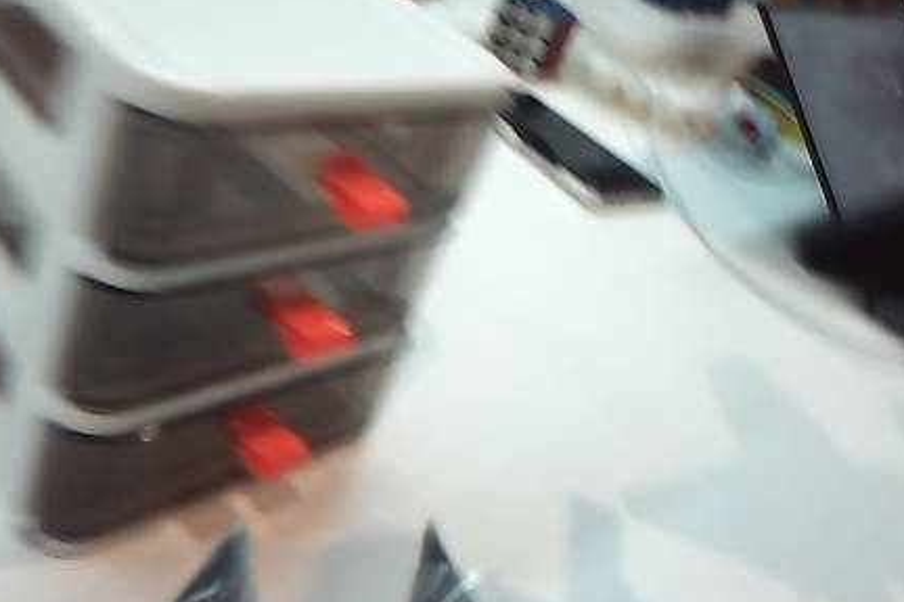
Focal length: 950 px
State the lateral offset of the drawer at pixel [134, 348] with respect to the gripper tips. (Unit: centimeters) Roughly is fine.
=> 7 to the left
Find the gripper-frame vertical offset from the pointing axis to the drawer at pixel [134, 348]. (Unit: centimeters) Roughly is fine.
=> 8 down
